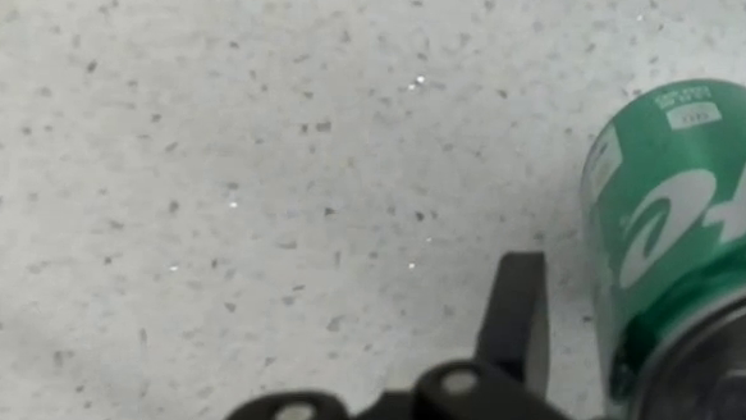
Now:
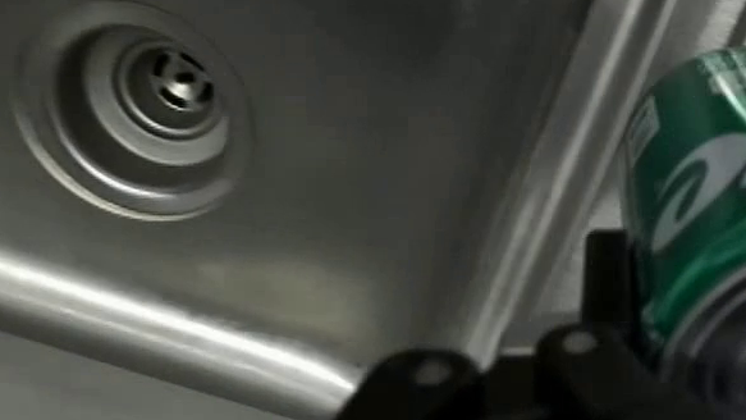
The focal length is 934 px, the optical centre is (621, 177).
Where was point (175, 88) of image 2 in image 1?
out of view
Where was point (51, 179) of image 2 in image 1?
out of view
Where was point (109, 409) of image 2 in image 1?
out of view
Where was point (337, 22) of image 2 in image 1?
out of view
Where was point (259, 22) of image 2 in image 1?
out of view
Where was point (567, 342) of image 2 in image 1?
on the gripper
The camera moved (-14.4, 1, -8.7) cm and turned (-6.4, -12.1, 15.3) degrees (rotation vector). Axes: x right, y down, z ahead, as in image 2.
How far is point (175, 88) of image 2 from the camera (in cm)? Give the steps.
Match in image 1: out of view, so can't triangulate
Depth by eye ≈ 33.0 cm
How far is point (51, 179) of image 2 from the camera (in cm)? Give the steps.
Match in image 1: out of view, so can't triangulate
Depth by eye ≈ 34.3 cm
